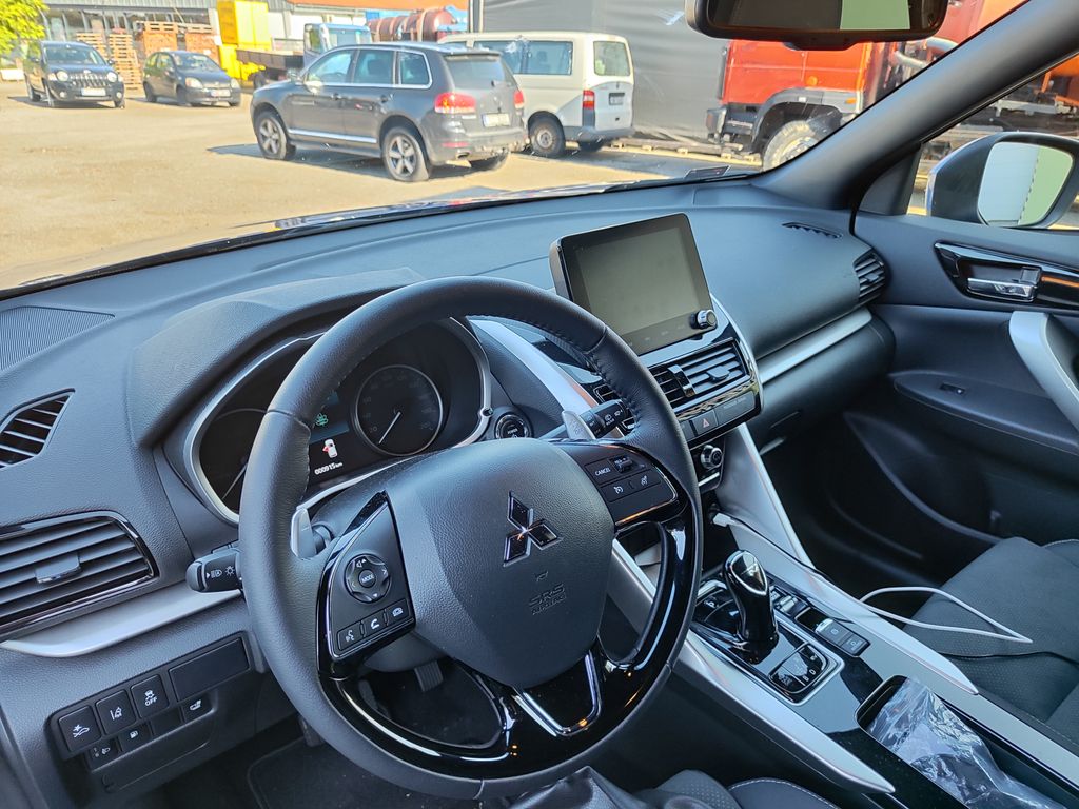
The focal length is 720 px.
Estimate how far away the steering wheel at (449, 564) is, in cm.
55.8
